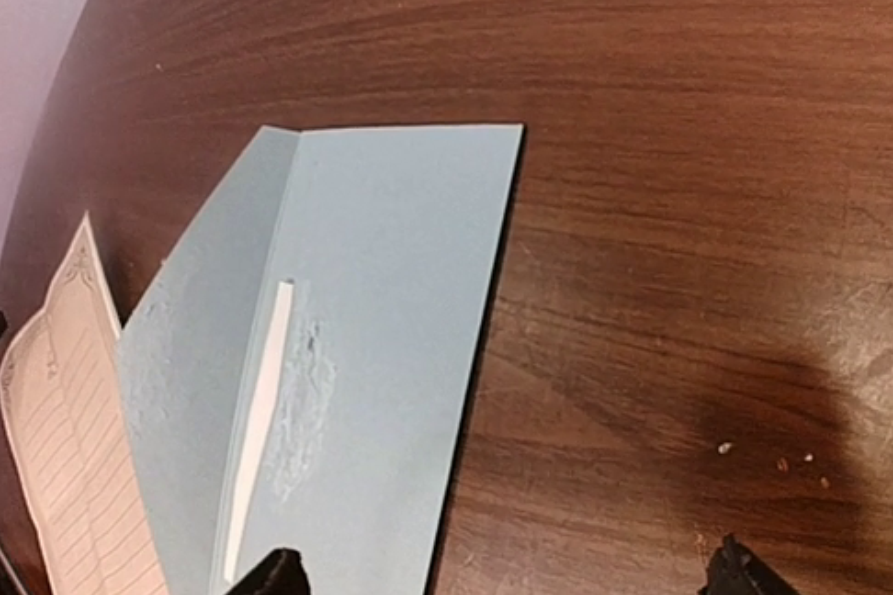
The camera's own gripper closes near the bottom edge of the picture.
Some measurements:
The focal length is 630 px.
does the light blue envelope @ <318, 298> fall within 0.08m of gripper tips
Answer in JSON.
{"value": false}
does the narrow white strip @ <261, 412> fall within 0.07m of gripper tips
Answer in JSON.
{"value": false}
